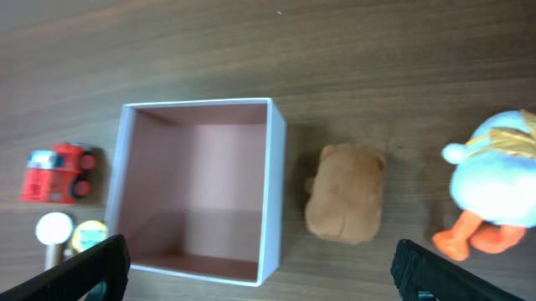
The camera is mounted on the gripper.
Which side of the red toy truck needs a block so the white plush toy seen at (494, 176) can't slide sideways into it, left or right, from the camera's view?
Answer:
right
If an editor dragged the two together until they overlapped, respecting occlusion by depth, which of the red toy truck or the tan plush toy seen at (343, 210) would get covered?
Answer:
the red toy truck
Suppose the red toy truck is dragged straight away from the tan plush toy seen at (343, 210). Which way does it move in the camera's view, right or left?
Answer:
left
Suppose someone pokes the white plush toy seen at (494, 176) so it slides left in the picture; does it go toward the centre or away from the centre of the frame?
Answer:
toward the centre
